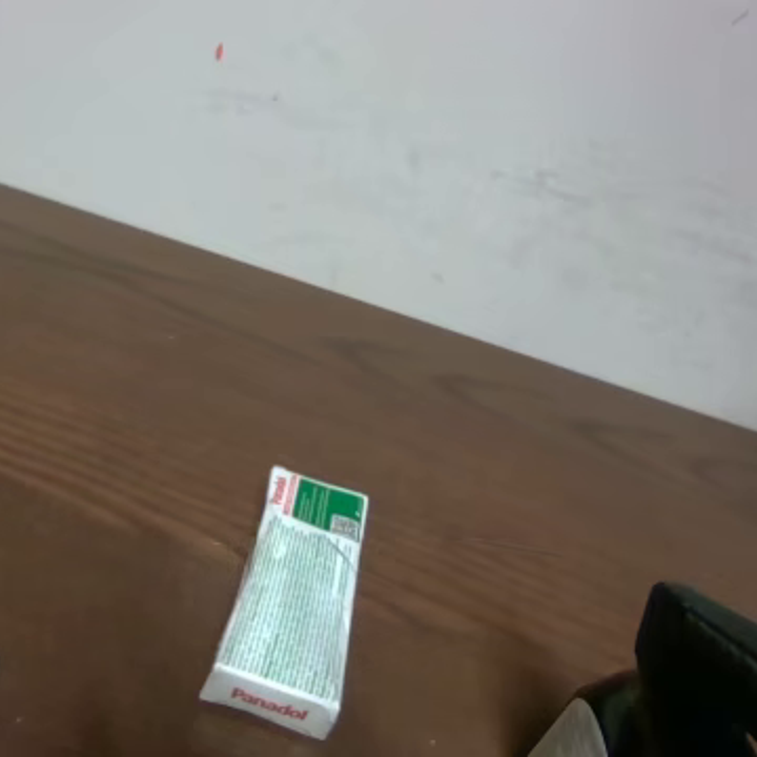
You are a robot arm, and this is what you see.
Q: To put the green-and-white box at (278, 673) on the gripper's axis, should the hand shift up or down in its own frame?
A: It's down in the gripper's frame.
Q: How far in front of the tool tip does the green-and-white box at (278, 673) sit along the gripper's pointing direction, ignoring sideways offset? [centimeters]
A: 11 centimeters more.
